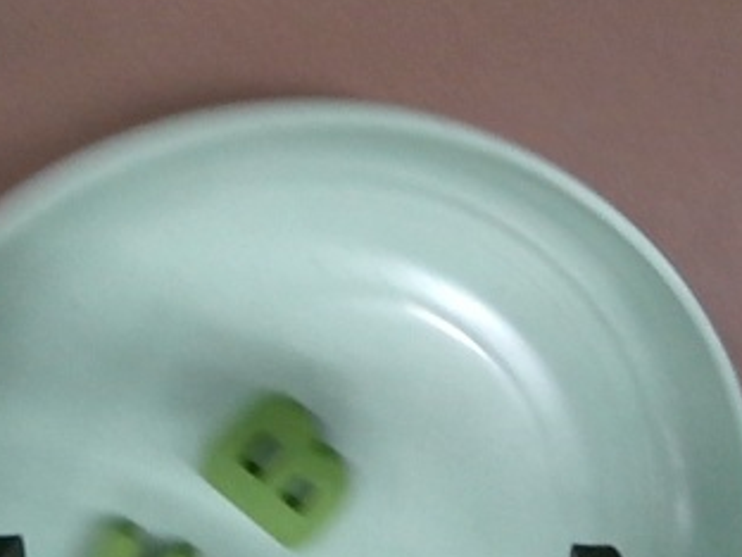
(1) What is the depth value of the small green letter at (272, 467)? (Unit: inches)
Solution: 7.8 in.
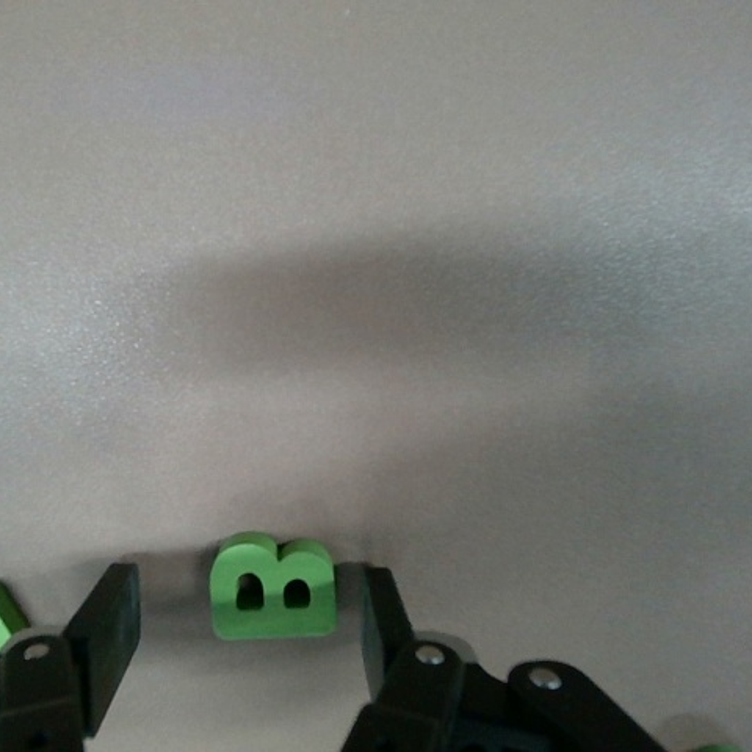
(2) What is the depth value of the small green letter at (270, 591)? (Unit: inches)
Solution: 5.9 in.
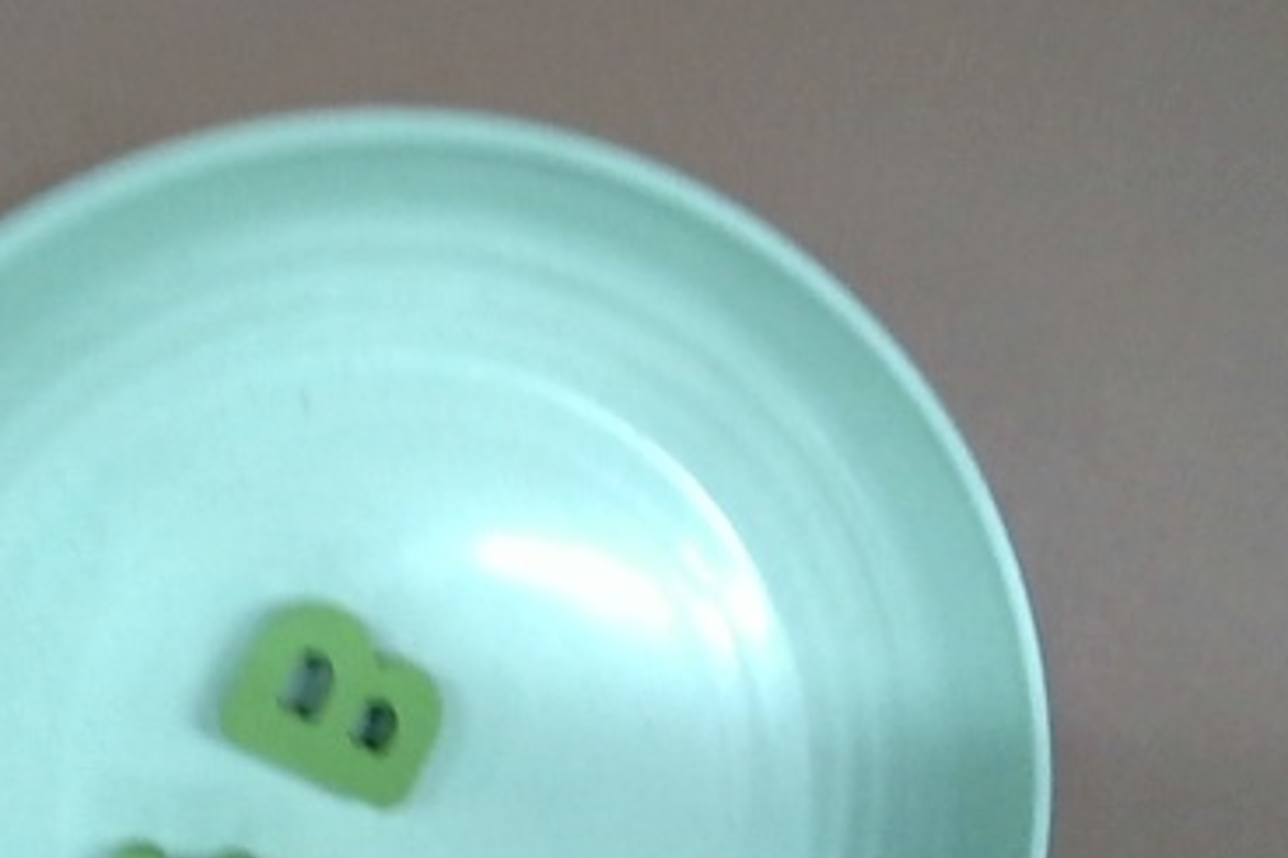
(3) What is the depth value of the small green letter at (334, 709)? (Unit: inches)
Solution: 7.8 in.
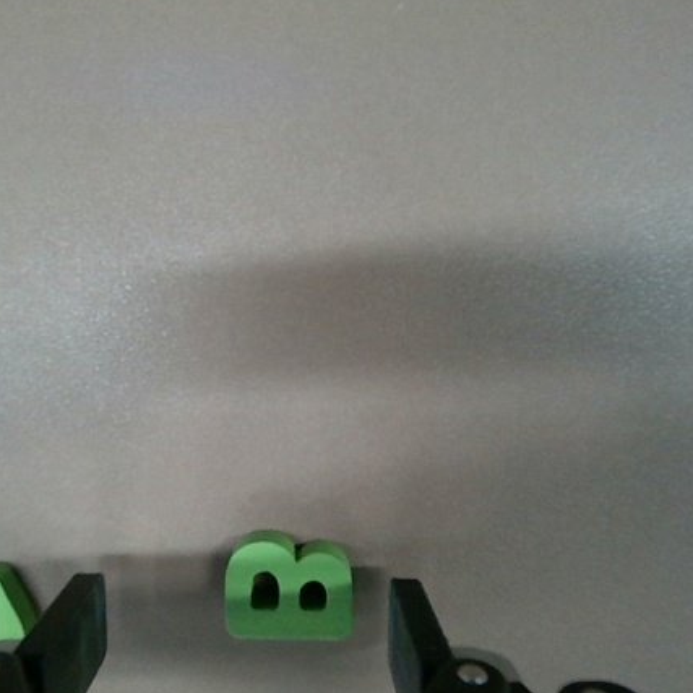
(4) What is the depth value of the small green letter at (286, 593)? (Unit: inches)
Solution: 6.0 in.
